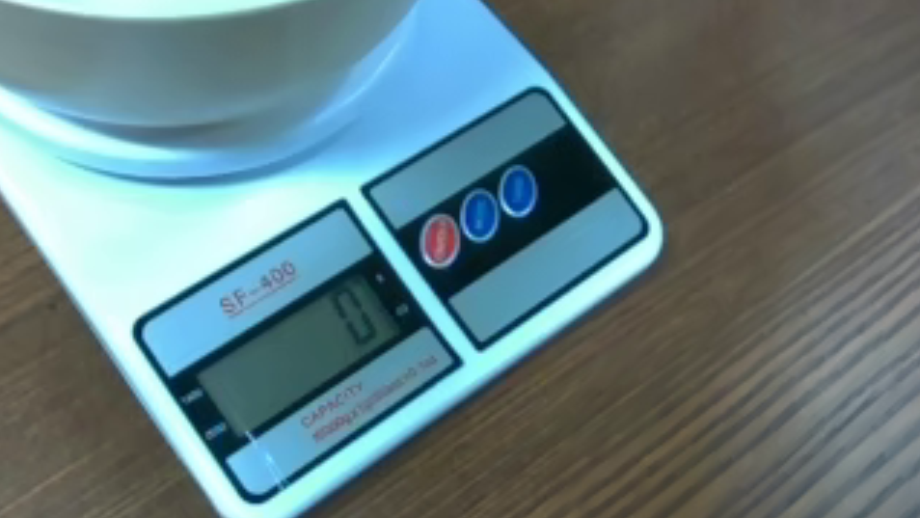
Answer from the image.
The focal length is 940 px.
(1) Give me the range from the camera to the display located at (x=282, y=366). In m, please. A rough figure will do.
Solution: approx. 0.24m
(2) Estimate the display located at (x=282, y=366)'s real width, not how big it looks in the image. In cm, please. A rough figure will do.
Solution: approx. 2cm
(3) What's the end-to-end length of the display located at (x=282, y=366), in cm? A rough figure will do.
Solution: approx. 5cm
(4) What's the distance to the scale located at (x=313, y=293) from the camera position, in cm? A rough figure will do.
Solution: approx. 25cm
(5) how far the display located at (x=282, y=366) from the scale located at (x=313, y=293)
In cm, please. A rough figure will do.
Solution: approx. 2cm
